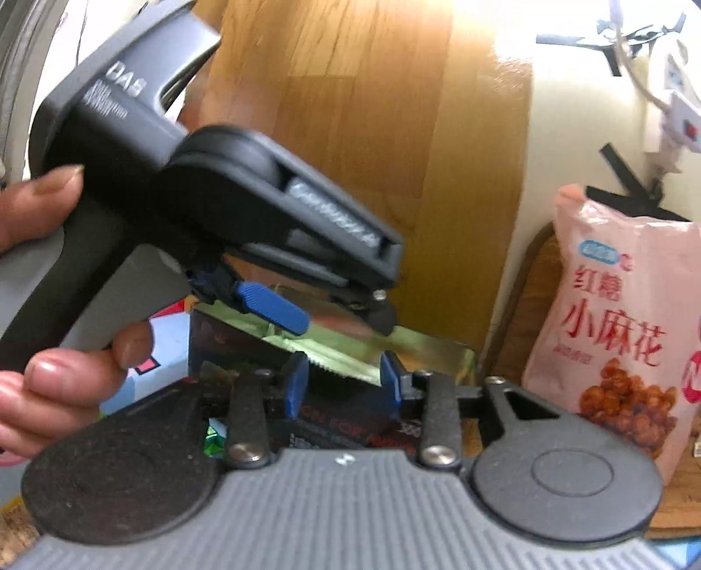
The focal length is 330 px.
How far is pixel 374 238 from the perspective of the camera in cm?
10.6

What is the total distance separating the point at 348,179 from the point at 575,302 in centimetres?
23.5

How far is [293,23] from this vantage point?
307 millimetres

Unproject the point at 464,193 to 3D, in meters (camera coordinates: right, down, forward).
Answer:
(0.107, -0.079, 0.268)

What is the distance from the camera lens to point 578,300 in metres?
0.202

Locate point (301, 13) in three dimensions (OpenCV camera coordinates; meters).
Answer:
(-0.052, -0.333, 0.301)

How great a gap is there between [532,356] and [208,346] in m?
0.253

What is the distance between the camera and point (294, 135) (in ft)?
1.072

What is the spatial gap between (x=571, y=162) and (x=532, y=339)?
0.175 metres

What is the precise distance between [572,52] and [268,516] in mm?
416

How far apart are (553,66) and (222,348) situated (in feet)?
1.305

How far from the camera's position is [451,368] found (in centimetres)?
25.0

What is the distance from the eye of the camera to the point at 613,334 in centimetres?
17.9

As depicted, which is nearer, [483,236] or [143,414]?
[143,414]

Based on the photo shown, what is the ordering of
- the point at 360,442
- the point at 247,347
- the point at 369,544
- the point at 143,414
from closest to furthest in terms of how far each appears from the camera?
the point at 369,544 → the point at 143,414 → the point at 360,442 → the point at 247,347

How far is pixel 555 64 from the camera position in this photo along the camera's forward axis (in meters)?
0.225

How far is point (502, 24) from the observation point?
0.226 metres

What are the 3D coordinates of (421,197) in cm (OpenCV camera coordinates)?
(7.1, -7.8, 28.5)

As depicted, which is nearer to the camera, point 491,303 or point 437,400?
point 437,400

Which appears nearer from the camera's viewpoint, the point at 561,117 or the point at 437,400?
the point at 437,400

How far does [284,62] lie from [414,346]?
1.127 feet

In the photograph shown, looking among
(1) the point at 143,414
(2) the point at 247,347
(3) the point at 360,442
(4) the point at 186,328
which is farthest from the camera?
(4) the point at 186,328

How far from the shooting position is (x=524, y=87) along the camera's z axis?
23.0cm
